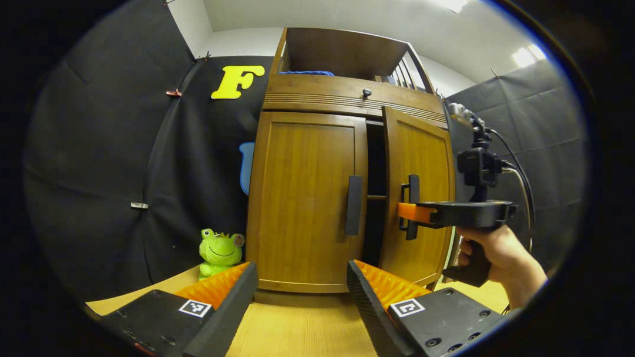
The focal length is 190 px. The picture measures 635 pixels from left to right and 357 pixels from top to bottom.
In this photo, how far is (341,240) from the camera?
43.1 centimetres

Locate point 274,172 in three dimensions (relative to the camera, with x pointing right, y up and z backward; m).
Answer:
(-0.101, 0.016, -0.436)

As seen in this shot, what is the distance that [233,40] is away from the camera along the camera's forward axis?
1.093m

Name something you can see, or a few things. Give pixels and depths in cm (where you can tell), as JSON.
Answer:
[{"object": "light wooden tabletop", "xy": [302, 337]}, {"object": "small knob", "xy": [365, 92], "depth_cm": 46.4}, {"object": "green frog toy", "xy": [218, 251], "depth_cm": 46.6}, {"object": "brown wooden shoe cabinet", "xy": [313, 94], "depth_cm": 47.6}]

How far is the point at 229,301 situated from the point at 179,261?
3.390 ft

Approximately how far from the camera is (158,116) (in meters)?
0.665

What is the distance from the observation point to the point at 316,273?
0.421 m

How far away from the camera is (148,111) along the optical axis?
0.579 meters

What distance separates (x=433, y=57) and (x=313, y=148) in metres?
2.355

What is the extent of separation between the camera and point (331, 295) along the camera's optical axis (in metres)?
0.516

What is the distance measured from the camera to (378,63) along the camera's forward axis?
2.539 ft

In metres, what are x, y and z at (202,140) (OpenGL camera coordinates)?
(-0.593, 0.225, -0.830)

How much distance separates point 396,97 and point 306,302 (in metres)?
0.762

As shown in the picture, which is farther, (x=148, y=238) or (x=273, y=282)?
(x=148, y=238)

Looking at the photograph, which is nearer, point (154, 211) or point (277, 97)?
point (277, 97)

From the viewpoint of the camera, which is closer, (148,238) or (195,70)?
(148,238)

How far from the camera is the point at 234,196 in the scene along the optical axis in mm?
852

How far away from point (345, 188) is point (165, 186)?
88.8 centimetres
